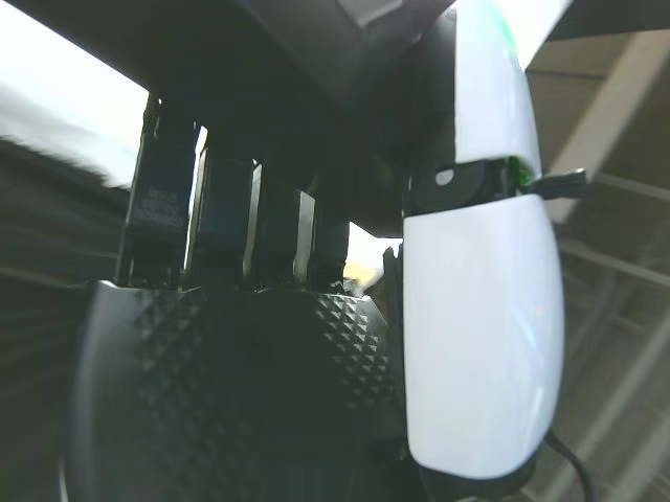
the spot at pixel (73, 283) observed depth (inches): 21.4
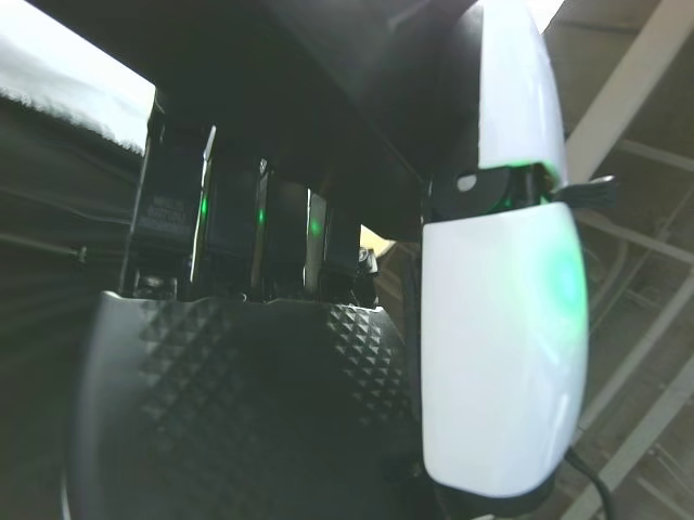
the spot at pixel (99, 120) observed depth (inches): 15.2
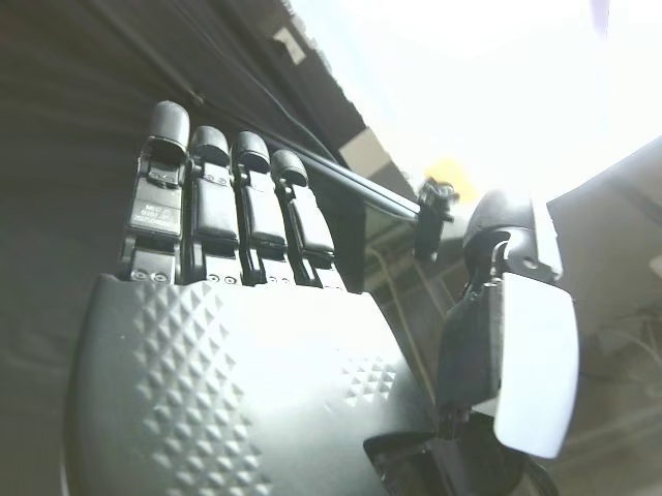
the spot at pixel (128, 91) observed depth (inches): 19.6
